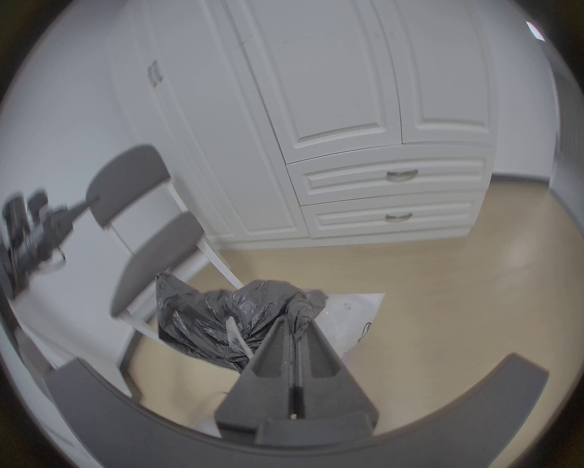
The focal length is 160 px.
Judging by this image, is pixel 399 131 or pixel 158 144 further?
pixel 158 144

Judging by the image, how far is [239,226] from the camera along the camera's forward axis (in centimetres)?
84.8

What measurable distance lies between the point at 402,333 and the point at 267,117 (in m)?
0.828

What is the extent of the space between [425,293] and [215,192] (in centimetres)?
100.3

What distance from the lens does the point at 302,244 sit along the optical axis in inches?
32.46

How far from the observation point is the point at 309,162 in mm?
517

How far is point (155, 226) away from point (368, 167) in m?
1.292

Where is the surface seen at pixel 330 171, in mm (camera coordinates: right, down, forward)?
(136, -220, 521)

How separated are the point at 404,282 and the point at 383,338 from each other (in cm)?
23.0

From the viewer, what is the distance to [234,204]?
2.441ft

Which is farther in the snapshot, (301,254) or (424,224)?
(301,254)

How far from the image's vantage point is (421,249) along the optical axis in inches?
23.06

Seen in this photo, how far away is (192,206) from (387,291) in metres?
1.074

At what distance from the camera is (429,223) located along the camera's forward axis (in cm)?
53.7

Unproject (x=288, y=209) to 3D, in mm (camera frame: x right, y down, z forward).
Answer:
(-14, -109, 684)

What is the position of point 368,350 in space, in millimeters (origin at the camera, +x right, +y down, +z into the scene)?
(242, 365, 397)

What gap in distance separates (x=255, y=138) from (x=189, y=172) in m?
0.416

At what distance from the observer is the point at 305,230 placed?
2.452 ft

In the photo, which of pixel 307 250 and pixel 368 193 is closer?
pixel 368 193

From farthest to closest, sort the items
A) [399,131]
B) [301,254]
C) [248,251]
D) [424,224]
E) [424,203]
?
[248,251] > [301,254] > [424,224] > [424,203] > [399,131]

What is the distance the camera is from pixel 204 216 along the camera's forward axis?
865 mm

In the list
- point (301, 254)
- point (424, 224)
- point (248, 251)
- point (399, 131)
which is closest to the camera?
point (399, 131)

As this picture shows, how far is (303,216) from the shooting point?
69.2 centimetres
